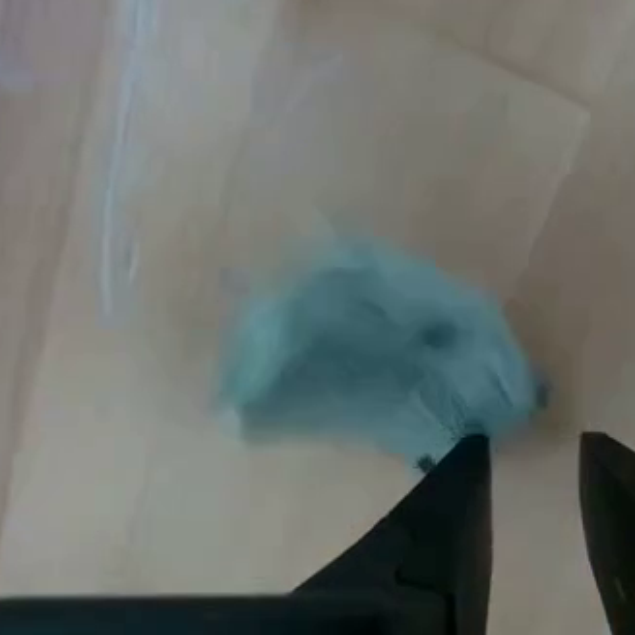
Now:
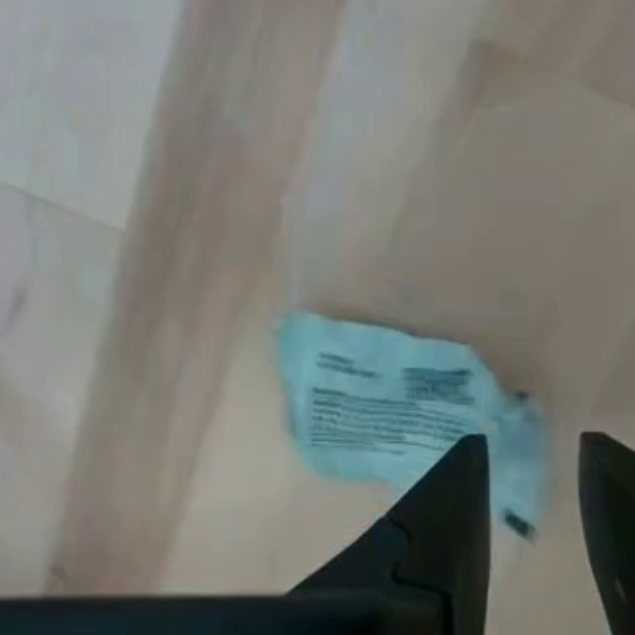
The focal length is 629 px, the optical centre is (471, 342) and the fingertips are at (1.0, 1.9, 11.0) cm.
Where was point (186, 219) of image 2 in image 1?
out of view
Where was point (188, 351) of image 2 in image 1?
out of view
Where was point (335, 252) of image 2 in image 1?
[153, 235]
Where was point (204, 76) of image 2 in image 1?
out of view
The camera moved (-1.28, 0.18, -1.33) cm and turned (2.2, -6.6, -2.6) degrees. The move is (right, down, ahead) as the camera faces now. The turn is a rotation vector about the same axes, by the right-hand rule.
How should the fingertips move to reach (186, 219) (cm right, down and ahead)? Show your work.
In image 1: out of view, so can't triangulate
Estimated depth: about 11.5 cm
Right of the camera = (x - centre x) * depth / focal length = (186 - 471) * 11.5 / 629 = -5.2 cm
Down from the camera = (y - centre y) * depth / focal length = (219 - 342) * 11.5 / 629 = -2.2 cm
From the fingertips = (right, down, depth) - fingertips = (-5.2, -2.2, 11.5) - (1.0, 1.9, 11.0) = (-6.2, -4.1, 0.5) cm
Between the fingers? no
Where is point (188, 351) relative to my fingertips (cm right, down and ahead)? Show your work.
In image 1: out of view, so can't triangulate
Estimated depth: about 12.4 cm
Right of the camera = (x - centre x) * depth / focal length = (188 - 471) * 12.4 / 629 = -5.6 cm
Down from the camera = (y - centre y) * depth / focal length = (351 - 342) * 12.4 / 629 = 0.2 cm
From the fingertips = (right, down, depth) - fingertips = (-5.6, 0.2, 12.4) - (1.0, 1.9, 11.0) = (-6.6, -1.7, 1.4) cm
Between the fingers? no
